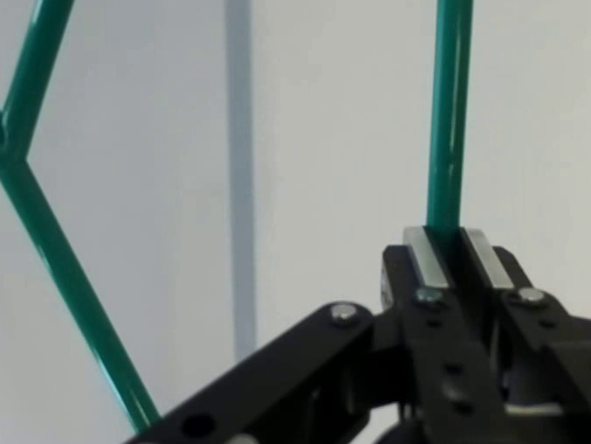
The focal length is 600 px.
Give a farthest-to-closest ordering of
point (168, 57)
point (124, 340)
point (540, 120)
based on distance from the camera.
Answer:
point (124, 340) → point (168, 57) → point (540, 120)

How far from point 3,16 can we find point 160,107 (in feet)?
0.274

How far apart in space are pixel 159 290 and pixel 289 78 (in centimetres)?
12.3

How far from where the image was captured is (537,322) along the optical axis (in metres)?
0.118

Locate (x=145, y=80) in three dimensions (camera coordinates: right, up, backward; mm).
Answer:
(-67, 64, -272)

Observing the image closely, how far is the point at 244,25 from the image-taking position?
0.255 m

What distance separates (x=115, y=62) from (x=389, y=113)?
4.96 inches

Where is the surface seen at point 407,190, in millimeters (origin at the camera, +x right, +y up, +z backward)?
(49, 14, -260)

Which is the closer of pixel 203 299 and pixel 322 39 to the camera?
pixel 322 39

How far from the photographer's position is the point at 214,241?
0.287m

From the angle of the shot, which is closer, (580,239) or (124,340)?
(580,239)

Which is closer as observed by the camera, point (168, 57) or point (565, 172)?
point (565, 172)

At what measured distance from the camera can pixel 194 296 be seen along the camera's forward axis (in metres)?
0.297

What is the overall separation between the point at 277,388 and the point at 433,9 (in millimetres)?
187

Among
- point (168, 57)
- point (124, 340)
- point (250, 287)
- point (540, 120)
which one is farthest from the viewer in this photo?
point (124, 340)

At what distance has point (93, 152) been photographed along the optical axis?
0.942 ft

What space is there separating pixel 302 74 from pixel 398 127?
0.047 metres

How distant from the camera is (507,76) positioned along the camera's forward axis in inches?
9.36

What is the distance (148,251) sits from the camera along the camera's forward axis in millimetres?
296

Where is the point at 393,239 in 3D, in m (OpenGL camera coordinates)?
(0.044, -0.008, -0.267)

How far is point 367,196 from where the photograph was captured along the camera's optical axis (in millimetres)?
265

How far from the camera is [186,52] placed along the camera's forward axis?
0.264m
